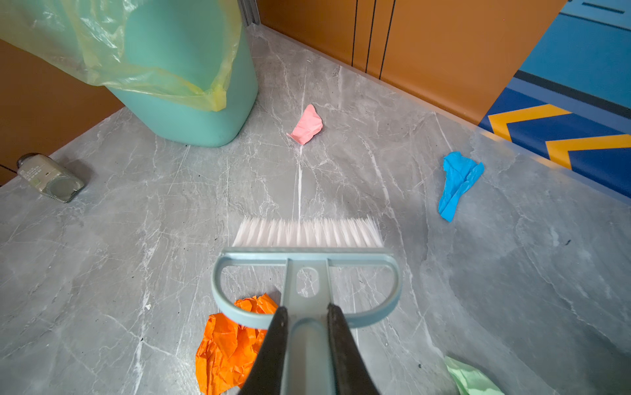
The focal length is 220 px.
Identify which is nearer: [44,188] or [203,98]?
[203,98]

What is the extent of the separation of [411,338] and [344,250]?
19.7 centimetres

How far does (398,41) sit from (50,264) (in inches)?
25.63

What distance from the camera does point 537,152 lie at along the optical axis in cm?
35.0

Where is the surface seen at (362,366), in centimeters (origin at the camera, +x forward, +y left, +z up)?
(5.8, -1.4, -4.3)

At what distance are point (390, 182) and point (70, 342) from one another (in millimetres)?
462

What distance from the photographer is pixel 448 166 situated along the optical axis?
31.0 cm

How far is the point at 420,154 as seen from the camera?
0.350 meters

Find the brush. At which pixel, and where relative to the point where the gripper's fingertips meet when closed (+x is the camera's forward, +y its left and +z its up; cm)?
(307, 260), offset (1.9, -0.1, 1.7)

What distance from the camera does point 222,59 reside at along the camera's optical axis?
0.279 meters

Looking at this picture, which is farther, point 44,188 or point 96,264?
point 44,188

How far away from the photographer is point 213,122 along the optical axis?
348 mm

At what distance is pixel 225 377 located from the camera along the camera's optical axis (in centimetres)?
23.2

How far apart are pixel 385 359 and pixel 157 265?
1.017 feet

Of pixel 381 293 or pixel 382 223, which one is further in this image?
pixel 382 223

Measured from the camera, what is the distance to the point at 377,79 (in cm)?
45.1

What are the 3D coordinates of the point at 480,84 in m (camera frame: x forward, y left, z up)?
(0.349, -0.274, 0.156)

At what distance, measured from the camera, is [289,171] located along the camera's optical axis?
360mm
